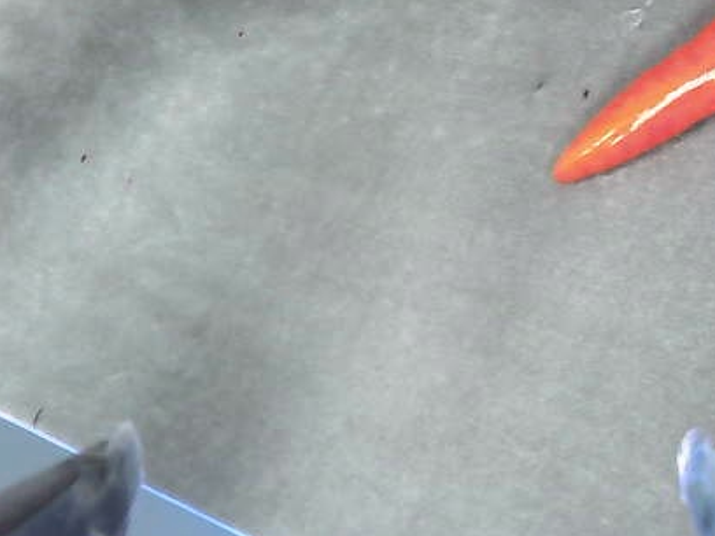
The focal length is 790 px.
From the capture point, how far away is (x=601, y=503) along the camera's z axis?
0.310m

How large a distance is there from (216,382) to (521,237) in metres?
0.168

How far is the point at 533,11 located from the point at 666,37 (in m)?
0.071

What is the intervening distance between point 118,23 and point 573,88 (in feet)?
1.002

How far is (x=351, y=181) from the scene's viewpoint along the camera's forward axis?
414 millimetres

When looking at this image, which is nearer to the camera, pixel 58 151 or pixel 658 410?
pixel 658 410

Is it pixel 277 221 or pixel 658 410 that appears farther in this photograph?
pixel 277 221

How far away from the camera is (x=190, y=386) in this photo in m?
0.406

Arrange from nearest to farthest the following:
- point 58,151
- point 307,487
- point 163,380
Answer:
point 307,487, point 163,380, point 58,151

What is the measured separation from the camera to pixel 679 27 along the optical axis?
1.233 ft

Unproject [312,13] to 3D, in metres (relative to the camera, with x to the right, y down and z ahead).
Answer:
(-0.025, -0.148, 0.469)

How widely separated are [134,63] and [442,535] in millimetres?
348

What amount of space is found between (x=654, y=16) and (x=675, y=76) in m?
0.062

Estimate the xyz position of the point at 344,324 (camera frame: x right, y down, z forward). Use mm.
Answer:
(-6, 28, 385)

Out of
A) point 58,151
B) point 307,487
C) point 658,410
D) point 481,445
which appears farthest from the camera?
point 58,151

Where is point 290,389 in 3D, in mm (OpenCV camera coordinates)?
(-33, 59, 384)

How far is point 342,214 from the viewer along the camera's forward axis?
1.340ft

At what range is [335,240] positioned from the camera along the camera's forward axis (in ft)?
1.327

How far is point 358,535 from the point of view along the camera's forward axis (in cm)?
34.4

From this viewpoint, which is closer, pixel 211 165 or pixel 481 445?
pixel 481 445

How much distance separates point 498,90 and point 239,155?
0.148m

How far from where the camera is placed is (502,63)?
406 millimetres

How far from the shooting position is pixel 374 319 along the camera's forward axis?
38.0 cm
